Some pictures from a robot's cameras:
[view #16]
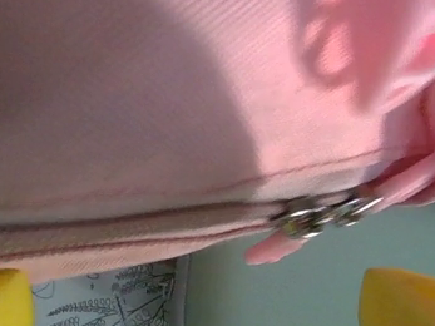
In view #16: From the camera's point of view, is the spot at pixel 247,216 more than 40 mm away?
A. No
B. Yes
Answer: B.
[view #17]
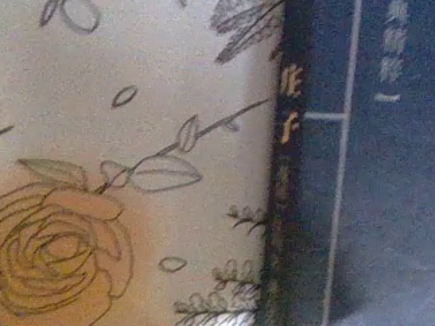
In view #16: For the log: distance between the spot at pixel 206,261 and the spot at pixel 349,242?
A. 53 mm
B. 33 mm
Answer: A.
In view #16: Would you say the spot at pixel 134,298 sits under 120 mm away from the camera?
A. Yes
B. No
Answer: B.
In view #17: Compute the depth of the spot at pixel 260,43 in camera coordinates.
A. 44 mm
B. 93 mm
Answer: B.
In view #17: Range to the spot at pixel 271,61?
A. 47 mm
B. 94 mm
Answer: B.
